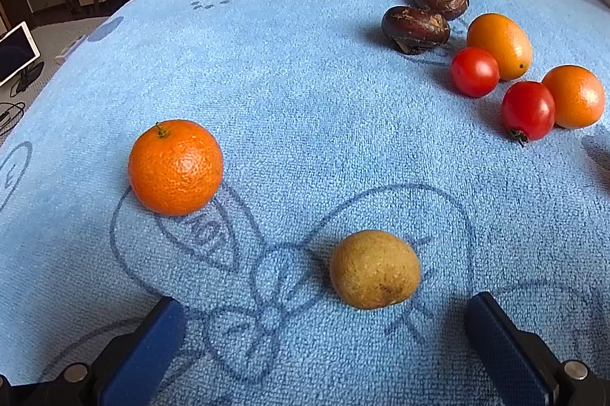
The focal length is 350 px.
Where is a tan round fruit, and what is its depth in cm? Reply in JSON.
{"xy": [376, 271], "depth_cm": 9.5}
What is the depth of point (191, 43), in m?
0.200
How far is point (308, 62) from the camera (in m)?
0.184
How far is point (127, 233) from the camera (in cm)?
12.4
